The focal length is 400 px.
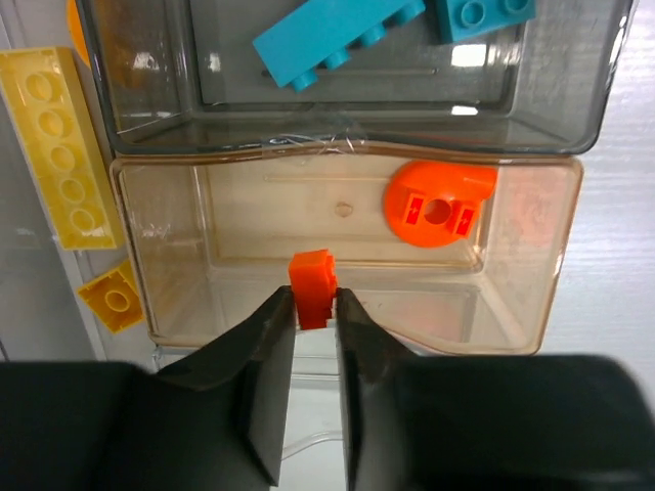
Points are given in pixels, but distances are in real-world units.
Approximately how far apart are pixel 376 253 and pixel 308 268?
0.269 feet

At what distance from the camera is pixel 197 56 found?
0.18m

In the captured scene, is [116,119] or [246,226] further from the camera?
[246,226]

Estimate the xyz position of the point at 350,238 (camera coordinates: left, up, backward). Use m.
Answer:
(-0.011, 0.006, -0.212)

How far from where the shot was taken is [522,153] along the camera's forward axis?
131mm

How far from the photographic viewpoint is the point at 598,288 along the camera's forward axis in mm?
214

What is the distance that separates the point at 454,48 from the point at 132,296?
198mm

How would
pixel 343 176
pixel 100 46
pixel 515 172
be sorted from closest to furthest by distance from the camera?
pixel 100 46 < pixel 515 172 < pixel 343 176

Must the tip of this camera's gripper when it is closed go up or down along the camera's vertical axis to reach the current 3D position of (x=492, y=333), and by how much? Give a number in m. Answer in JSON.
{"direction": "down", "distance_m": 0.021}

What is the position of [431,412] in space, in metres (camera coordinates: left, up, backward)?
(-0.009, -0.014, -0.034)

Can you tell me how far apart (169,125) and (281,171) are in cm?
5.6

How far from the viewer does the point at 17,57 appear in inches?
6.90

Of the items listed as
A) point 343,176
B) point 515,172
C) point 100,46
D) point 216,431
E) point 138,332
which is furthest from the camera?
point 138,332

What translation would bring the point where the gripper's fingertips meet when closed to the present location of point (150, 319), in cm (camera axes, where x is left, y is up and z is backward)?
(6.9, -1.2, -1.6)

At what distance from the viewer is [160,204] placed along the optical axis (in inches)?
6.61

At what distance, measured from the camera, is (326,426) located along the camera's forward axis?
10.76 inches

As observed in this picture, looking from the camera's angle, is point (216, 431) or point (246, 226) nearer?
point (216, 431)

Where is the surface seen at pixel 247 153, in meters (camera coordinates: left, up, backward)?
(0.029, 0.034, -0.141)

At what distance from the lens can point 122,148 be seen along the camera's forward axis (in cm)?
13.6

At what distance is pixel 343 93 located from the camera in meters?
0.18

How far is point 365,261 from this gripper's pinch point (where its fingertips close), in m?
0.07

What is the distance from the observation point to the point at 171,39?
17.6 cm

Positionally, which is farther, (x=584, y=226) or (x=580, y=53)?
(x=584, y=226)

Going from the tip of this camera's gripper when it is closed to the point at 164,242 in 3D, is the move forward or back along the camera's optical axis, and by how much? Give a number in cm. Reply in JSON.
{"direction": "forward", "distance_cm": 2.4}

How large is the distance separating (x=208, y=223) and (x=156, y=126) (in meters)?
0.07

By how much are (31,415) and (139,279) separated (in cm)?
13.5

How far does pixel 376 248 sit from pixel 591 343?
13.9 centimetres
